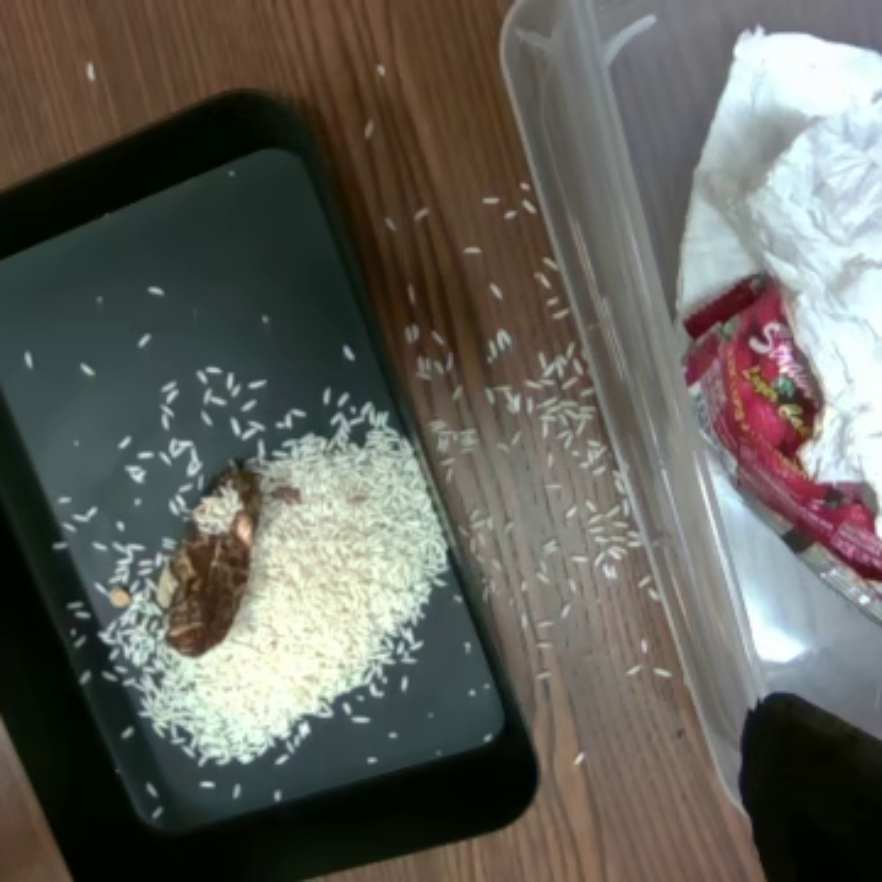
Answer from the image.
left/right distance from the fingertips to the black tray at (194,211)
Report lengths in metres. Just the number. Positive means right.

-0.065

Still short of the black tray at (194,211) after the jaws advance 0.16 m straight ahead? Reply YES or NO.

YES.

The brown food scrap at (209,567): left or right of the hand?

left

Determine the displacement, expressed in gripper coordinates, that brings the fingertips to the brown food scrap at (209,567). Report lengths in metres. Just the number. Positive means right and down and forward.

(-0.059, 0.098, 0.173)

